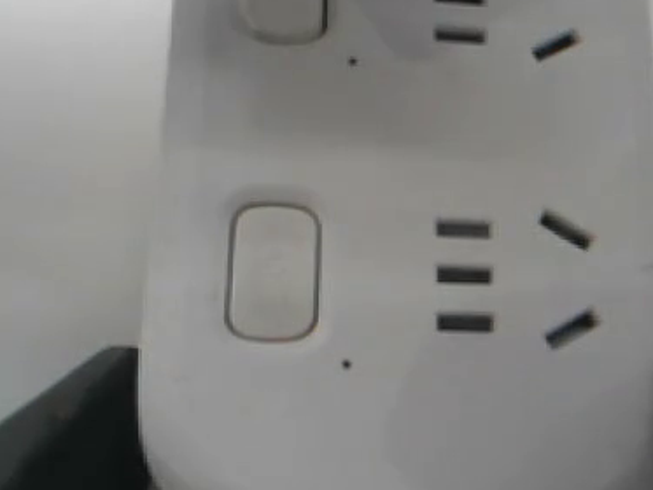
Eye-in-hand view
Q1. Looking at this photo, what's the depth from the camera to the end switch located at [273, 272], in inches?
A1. The depth is 4.3 in.

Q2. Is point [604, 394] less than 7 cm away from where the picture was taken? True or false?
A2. False

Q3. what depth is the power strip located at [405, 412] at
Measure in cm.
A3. The depth is 10.5 cm.

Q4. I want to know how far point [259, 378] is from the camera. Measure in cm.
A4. 10.5 cm from the camera.

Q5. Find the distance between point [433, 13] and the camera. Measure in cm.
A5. I'd estimate 11.9 cm.

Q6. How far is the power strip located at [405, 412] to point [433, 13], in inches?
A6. Best guess: 2.2 in.

